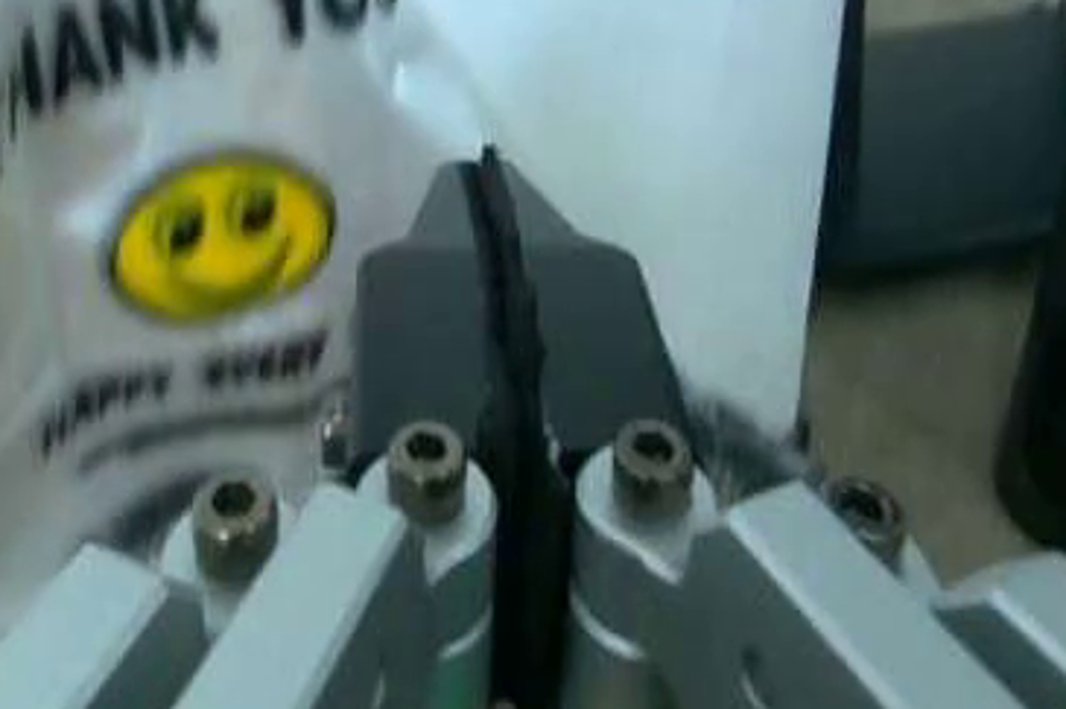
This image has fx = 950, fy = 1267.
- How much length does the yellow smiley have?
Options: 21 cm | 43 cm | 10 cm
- 10 cm
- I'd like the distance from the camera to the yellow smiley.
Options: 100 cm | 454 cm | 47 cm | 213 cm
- 47 cm
